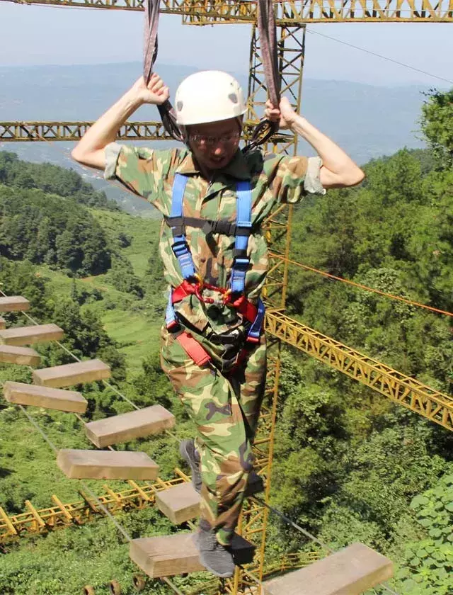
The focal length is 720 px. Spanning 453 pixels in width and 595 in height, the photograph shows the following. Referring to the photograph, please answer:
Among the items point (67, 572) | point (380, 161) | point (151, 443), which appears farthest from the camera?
point (380, 161)

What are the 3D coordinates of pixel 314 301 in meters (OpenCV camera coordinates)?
(3.16, 0.14, 25.94)

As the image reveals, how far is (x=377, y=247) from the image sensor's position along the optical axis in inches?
1029

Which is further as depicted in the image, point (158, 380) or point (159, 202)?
point (158, 380)

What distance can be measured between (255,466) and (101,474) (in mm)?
11008

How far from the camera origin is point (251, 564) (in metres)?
16.3

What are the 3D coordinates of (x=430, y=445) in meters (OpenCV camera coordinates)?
(4.97, 3.61, 17.59)

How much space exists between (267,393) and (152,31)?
40.6ft

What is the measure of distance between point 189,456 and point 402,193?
25656 mm

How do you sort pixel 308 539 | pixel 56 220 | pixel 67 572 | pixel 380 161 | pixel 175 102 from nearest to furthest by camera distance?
pixel 175 102
pixel 67 572
pixel 308 539
pixel 380 161
pixel 56 220

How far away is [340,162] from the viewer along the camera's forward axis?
275 cm

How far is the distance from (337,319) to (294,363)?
14.4 feet

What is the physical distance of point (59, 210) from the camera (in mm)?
60219

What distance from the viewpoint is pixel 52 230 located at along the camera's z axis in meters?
57.9

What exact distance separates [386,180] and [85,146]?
85.9 feet

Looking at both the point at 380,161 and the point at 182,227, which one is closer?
the point at 182,227

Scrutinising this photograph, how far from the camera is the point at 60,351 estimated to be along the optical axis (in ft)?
88.4

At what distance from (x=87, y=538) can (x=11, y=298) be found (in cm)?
1057

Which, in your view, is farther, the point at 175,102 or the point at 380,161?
the point at 380,161

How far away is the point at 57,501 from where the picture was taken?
34.8 feet

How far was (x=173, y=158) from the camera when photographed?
2955mm

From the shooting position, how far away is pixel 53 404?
5137 millimetres

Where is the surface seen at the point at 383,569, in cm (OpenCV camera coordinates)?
(81, 140, 373)
